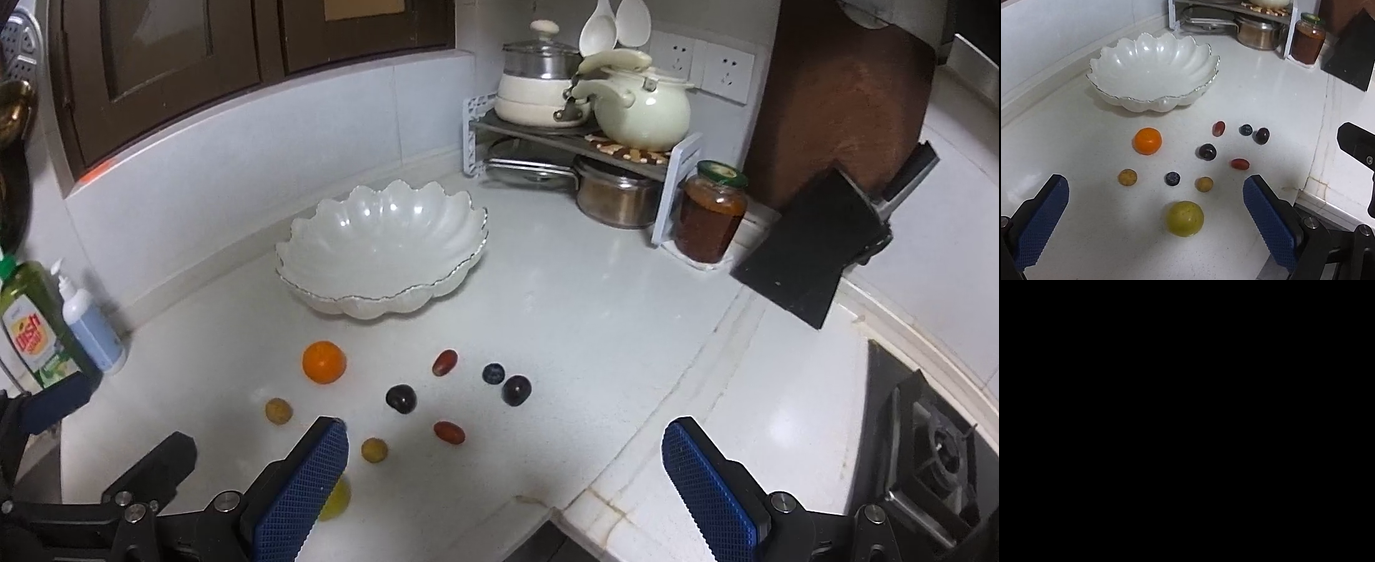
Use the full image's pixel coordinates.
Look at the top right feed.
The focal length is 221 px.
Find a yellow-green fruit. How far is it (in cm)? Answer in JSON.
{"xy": [1183, 218], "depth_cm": 24.2}
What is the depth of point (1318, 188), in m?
0.275
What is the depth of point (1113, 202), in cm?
30.1
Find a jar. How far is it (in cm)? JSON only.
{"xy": [1308, 38], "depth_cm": 48.6}
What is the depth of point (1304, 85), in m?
0.477
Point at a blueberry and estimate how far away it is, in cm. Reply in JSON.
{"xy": [1172, 178], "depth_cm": 31.3}
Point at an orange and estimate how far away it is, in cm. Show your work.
Location: (1146, 140)
Endpoints: (1137, 152), (1158, 131)
Size in pixels = √((1158 − 1137)² + (152 − 131)²) = 30 px
Actual size ≈ 4.9 cm
Depth = focal length × actual size / size in pixels = 221 × 4.9 / 30 = 36.1 cm
